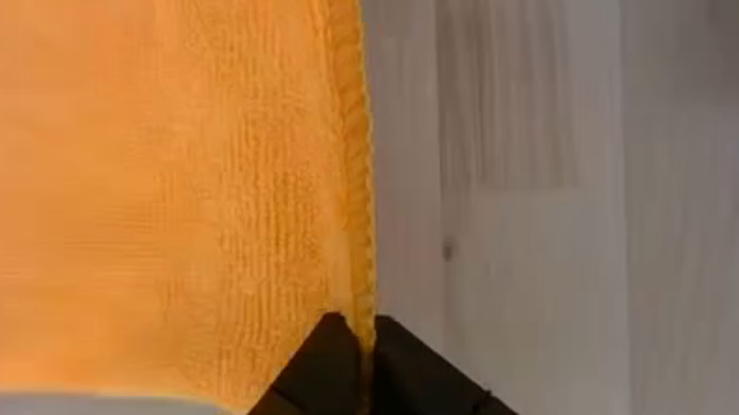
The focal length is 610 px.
Seen from the camera, the spot at (88, 197) lies at a depth of 14.1 centimetres.
Seen from the camera, the spot at (429, 176) lies at a depth of 15.5 centimetres.
Seen from the camera, the spot at (152, 365) lies at a depth of 14.2 centimetres.
Seen from the camera, the spot at (182, 133) lies at a depth of 14.2 centimetres.
